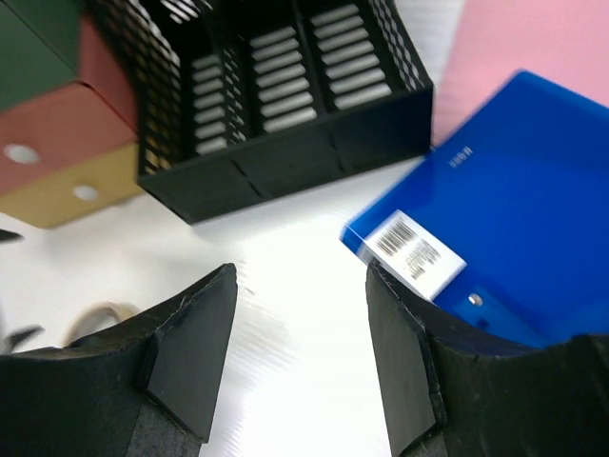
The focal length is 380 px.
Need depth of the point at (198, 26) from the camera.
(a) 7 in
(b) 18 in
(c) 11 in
(b) 18 in
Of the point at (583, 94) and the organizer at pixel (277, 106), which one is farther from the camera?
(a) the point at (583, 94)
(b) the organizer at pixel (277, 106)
(b) the organizer at pixel (277, 106)
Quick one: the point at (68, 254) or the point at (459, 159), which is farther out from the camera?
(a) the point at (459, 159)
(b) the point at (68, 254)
(b) the point at (68, 254)
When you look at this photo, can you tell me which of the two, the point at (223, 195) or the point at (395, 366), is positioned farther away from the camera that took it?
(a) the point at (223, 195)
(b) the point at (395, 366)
(a) the point at (223, 195)
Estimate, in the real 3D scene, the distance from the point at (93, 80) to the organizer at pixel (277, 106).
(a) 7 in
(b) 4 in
(a) 7 in
